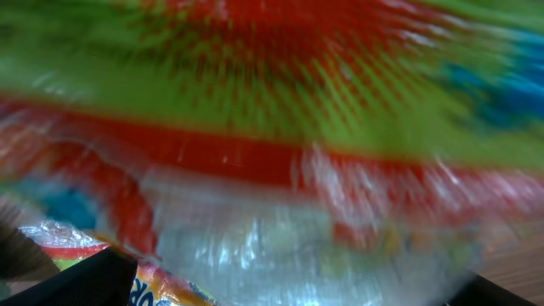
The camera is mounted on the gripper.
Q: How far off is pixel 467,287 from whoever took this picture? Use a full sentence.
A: In this image, the depth of pixel 467,287 is roughly 6.5 centimeters.
